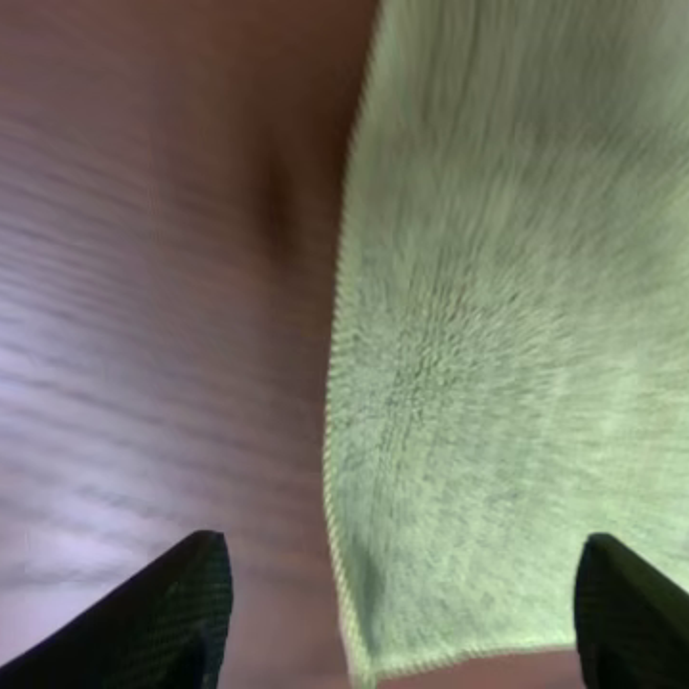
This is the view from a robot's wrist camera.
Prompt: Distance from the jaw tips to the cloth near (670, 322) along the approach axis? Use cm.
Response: Roughly 9.8 cm ahead of the tips.

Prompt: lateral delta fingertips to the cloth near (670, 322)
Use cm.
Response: It's 8.2 cm right.

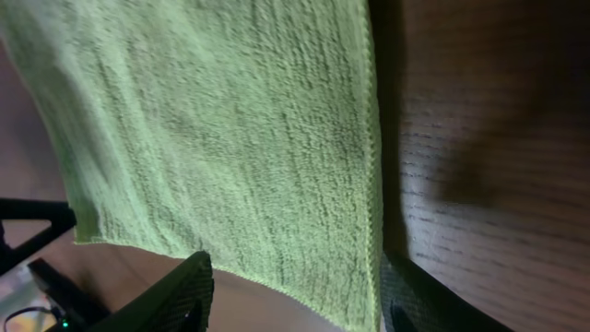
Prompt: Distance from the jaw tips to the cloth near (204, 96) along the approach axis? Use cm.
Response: Roughly 7.0 cm ahead of the tips.

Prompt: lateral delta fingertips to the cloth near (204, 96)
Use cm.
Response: It's 4.2 cm left.

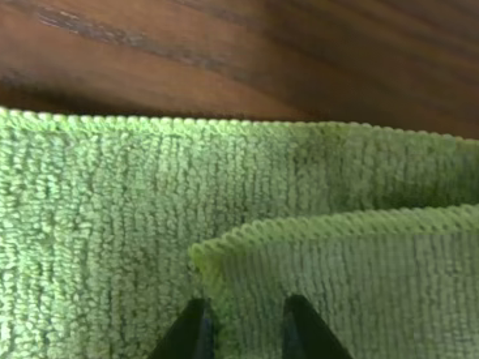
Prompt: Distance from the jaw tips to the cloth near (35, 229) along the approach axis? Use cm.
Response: Roughly 0.6 cm ahead of the tips.

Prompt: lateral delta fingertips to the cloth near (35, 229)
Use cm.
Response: It's 4.4 cm left.

